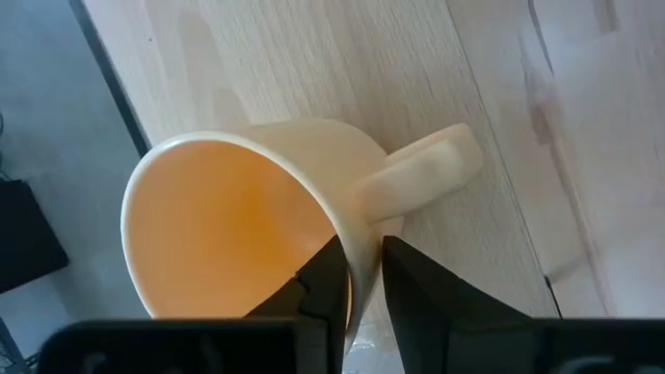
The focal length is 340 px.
Tell the distance of the fingers tips to the mug at [249, 224]. In cm, please.
Answer: 6.9 cm
